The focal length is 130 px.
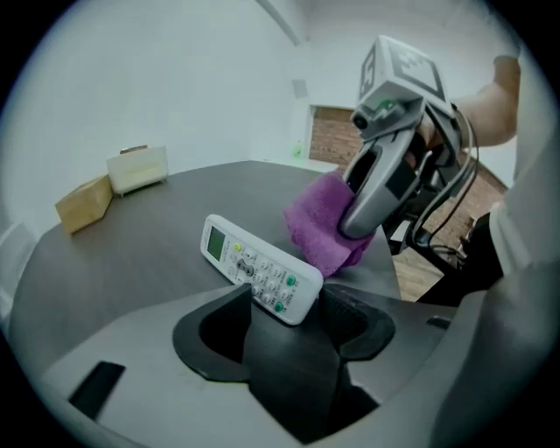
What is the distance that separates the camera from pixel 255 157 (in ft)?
3.233

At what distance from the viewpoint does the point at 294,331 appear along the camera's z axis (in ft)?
0.286

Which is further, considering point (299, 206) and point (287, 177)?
point (287, 177)

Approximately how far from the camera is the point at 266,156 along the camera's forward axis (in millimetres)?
1102

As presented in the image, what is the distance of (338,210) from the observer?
0.336 ft

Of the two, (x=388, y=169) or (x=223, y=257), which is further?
(x=223, y=257)

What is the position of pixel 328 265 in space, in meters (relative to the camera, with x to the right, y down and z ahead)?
(0.036, 0.034, 0.098)

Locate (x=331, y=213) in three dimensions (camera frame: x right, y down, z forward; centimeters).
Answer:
(4.0, -0.7, 10.4)

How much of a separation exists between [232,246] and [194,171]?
632mm

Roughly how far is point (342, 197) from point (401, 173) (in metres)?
0.047

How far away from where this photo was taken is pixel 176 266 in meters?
0.122

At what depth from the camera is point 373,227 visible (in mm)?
89

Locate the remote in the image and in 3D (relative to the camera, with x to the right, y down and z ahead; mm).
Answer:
[258,268], at (-20, 39, 108)

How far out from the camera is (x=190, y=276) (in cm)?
11.6

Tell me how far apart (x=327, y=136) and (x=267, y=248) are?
1.878 metres

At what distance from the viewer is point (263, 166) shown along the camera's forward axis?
712mm

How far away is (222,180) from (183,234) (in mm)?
303

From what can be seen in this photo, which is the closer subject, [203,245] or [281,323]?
[281,323]
